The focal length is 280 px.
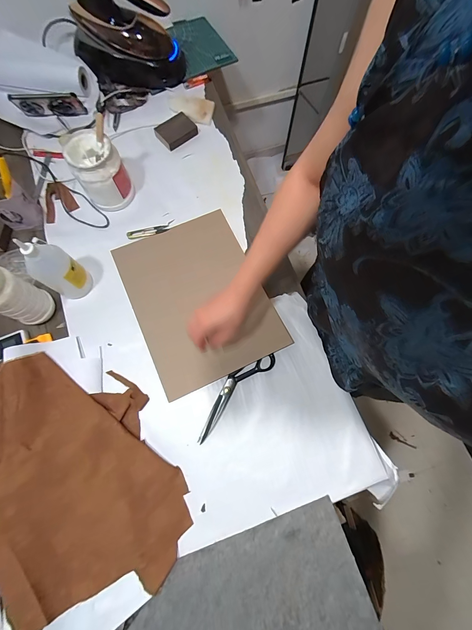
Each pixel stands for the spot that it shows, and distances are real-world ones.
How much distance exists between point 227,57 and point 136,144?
53.8 cm

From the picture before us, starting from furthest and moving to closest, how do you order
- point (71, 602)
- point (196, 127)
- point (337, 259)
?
point (196, 127) → point (71, 602) → point (337, 259)

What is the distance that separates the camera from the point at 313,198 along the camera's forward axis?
43.2 centimetres

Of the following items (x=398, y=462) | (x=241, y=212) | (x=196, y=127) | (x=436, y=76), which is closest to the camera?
(x=436, y=76)

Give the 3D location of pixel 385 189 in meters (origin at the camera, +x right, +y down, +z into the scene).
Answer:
(0.111, -0.093, 0.207)

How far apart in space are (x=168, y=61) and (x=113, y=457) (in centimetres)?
122.2

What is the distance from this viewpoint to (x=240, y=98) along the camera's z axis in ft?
5.334

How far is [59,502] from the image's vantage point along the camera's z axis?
1.767 ft

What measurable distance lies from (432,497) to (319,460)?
1.204 m

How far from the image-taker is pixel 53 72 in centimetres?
96.6

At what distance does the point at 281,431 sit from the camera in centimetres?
61.1

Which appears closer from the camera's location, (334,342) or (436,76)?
(436,76)

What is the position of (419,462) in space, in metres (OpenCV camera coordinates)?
(0.863, 0.690, 1.328)

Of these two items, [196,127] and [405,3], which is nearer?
[405,3]

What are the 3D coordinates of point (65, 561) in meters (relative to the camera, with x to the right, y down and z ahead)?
(-0.310, 0.448, 0.518)

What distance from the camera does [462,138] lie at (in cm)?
14.4

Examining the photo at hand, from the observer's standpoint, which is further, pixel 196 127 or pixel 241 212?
pixel 196 127

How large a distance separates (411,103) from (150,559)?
0.754m

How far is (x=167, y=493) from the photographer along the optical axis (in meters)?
0.575

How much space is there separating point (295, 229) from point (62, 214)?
25.79 inches

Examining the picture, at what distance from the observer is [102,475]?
22.32 inches

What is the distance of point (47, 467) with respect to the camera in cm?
54.8

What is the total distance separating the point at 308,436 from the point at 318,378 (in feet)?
0.410
